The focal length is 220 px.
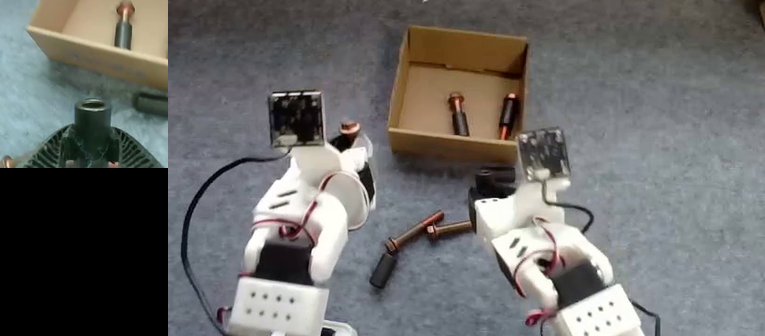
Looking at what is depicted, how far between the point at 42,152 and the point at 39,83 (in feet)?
0.526

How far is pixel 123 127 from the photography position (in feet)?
0.687

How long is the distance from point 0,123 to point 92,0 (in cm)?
17.8

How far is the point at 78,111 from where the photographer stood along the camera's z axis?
0.107 m

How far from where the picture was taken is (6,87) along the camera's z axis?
0.870 feet

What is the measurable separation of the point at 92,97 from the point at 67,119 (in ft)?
0.110

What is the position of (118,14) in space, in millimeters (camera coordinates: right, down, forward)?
(39, -78, 252)

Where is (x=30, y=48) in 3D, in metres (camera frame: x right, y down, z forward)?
(-0.064, -0.042, 0.280)

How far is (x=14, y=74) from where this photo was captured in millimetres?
270

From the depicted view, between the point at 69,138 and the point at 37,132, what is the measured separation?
128 millimetres

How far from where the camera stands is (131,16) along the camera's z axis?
0.257 metres

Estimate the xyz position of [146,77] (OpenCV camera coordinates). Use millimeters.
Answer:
(57, -6, 201)

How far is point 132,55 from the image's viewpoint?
179 mm

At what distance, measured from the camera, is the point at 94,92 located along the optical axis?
0.765 ft

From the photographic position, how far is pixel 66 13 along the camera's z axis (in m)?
0.272

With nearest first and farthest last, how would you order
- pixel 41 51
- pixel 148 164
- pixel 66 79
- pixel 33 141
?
pixel 148 164 → pixel 33 141 → pixel 66 79 → pixel 41 51

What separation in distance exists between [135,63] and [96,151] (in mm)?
99

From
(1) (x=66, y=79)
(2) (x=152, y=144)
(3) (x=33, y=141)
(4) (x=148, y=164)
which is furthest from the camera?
(1) (x=66, y=79)

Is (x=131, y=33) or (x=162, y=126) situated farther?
(x=131, y=33)

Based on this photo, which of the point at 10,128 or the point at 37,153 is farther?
the point at 10,128

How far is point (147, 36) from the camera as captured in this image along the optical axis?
0.241 m

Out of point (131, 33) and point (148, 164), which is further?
point (131, 33)

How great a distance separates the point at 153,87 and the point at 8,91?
15.9 centimetres
